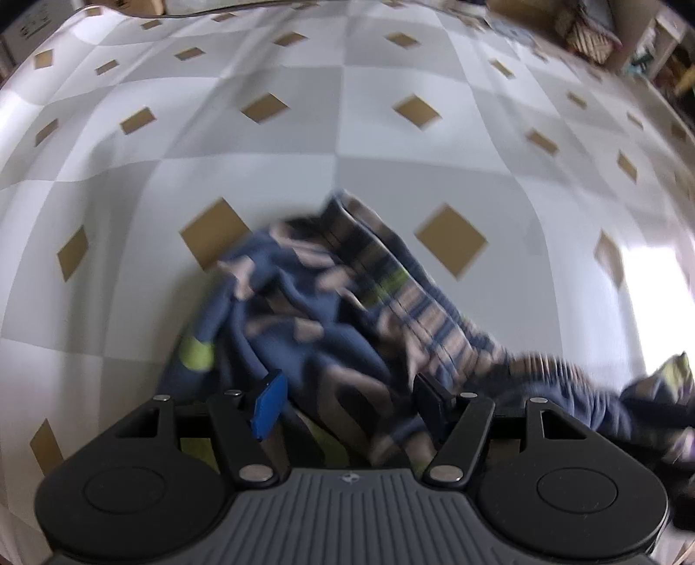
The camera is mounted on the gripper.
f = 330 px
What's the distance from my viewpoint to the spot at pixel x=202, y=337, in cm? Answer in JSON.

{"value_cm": 17.1}

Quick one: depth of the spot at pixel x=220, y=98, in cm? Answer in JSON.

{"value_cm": 31.6}

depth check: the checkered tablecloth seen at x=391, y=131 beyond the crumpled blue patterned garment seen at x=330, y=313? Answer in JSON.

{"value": true}

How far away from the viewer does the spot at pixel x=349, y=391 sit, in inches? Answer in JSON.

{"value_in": 6.3}

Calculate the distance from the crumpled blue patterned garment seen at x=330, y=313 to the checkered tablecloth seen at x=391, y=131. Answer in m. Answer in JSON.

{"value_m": 0.219}

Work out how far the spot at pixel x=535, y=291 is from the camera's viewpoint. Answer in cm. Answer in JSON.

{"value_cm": 21.3}

